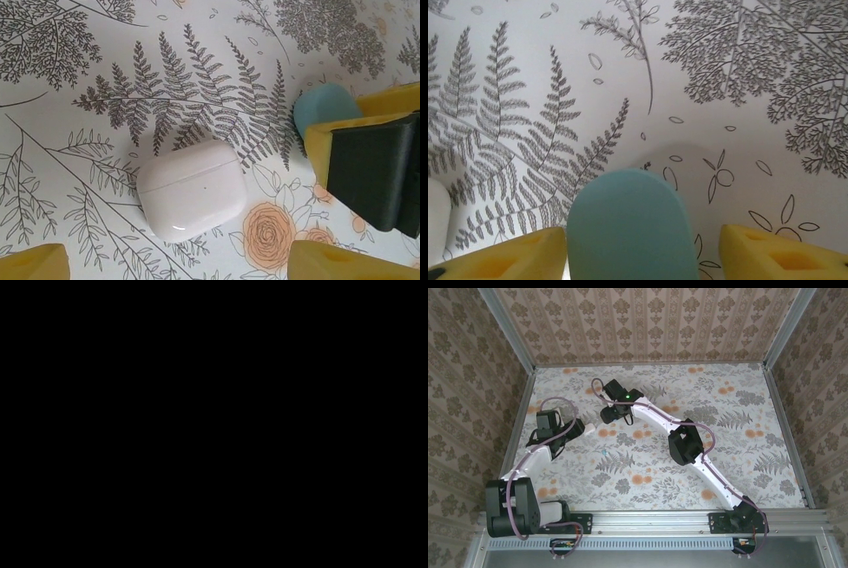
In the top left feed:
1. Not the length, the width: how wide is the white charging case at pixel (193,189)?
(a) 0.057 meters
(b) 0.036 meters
(a) 0.057 meters
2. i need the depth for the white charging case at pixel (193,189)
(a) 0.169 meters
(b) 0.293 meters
(a) 0.169 meters
